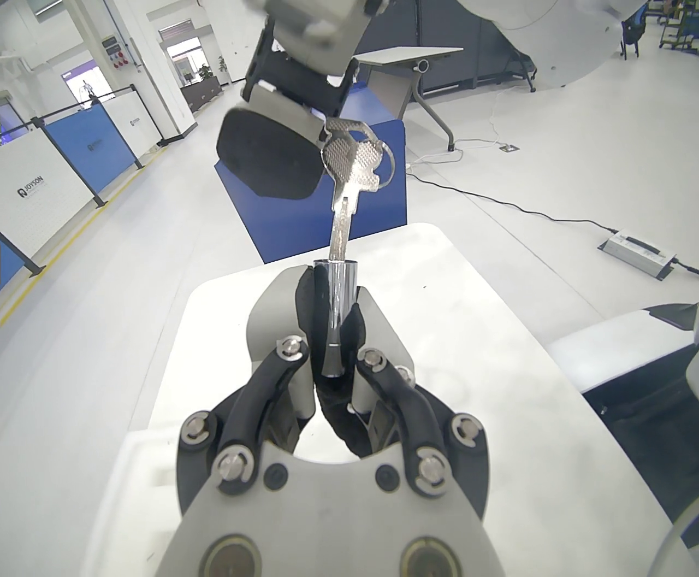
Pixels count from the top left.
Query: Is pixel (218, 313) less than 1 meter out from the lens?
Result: yes
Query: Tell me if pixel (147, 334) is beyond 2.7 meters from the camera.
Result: no
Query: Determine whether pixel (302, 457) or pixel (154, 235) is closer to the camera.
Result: pixel (302, 457)
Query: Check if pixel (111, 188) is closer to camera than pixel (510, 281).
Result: no
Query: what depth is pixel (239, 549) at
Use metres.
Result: 0.05 meters
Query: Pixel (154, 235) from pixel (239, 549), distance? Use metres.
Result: 2.88 meters
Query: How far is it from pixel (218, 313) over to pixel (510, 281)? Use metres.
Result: 1.27 meters
